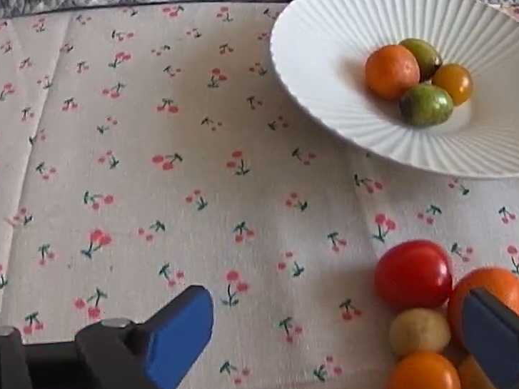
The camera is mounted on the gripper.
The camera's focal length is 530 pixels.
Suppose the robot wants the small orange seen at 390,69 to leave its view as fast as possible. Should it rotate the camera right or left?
Left.
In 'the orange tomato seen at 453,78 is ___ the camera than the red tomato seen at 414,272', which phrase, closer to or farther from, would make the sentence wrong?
Closer to.
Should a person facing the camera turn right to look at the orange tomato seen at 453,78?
No.
